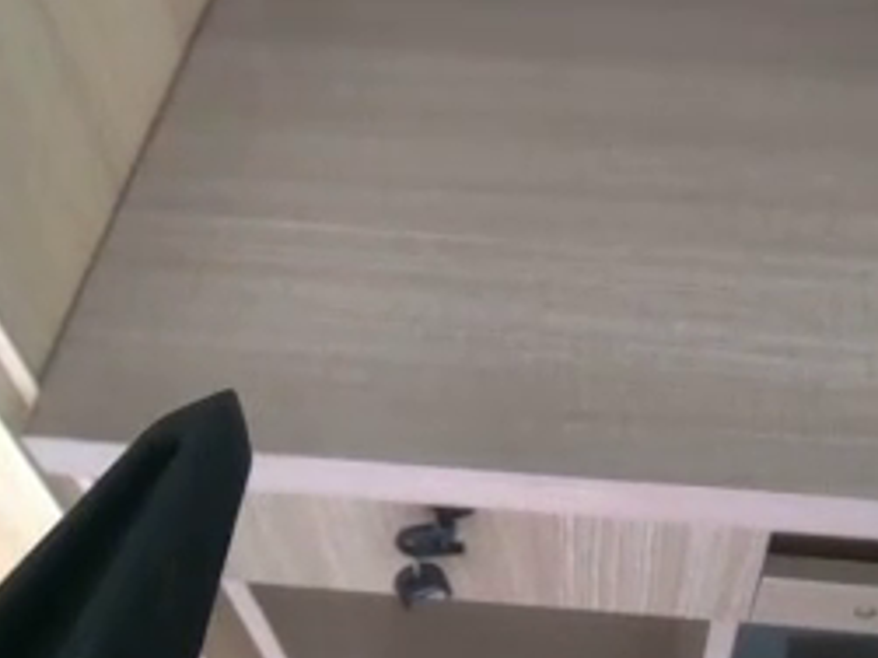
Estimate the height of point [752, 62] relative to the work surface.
Measured up from the work surface, point [752, 62] is at 0 mm.
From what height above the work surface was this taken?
The camera is 382 mm above the work surface.
